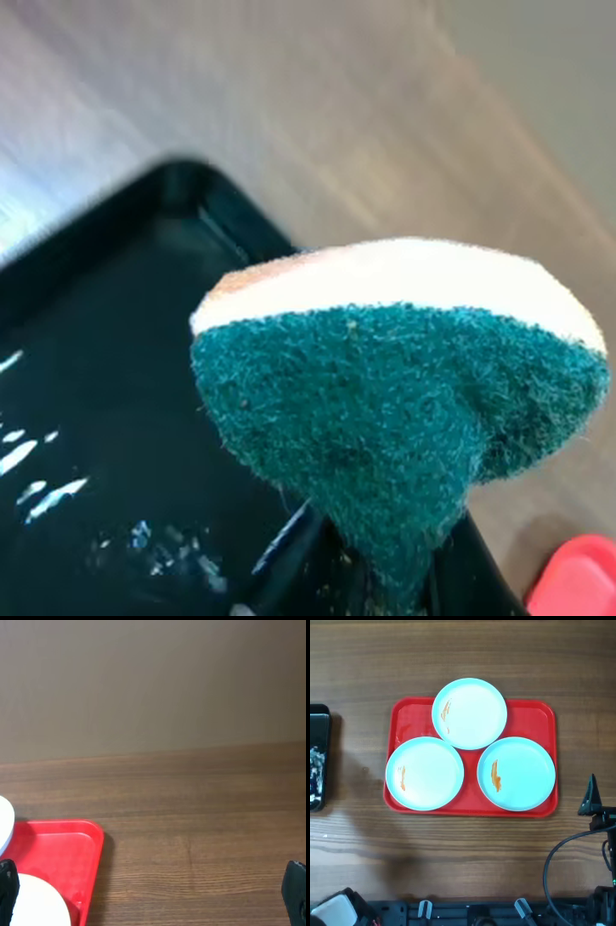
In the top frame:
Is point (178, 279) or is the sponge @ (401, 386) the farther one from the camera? Point (178, 279).
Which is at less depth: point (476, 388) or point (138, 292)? Point (476, 388).
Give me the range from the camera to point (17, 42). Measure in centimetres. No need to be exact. 32 cm.
